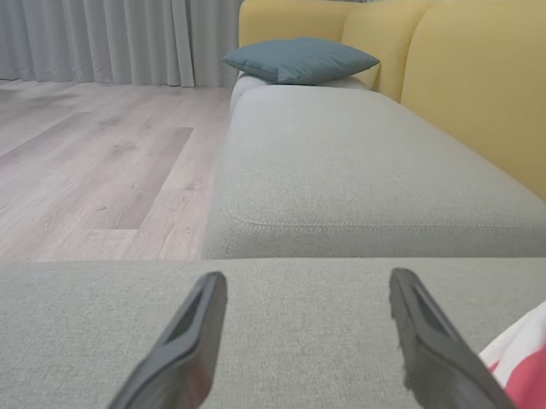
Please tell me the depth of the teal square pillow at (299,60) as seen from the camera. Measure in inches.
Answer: 63.9 in
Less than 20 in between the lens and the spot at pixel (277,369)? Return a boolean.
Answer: true
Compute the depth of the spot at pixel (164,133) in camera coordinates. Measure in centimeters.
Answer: 225.9 cm
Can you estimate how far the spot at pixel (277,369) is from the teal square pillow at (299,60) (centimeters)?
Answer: 150.8 cm
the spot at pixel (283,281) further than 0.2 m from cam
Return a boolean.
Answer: true
